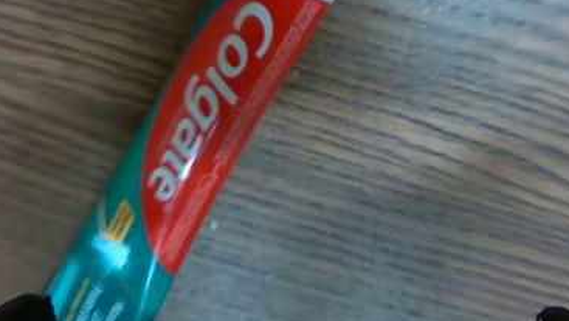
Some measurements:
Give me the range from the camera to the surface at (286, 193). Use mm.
Roughly 127 mm.
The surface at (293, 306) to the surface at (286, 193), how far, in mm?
It's about 33 mm.
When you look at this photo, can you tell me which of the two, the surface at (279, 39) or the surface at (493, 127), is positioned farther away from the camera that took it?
The surface at (493, 127) is further away.
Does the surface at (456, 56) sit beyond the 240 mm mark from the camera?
No
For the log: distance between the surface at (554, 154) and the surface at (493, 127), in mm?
It comes to 16 mm.
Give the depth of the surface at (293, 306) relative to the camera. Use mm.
136 mm, roughly.
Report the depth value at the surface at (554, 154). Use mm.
118 mm, roughly.
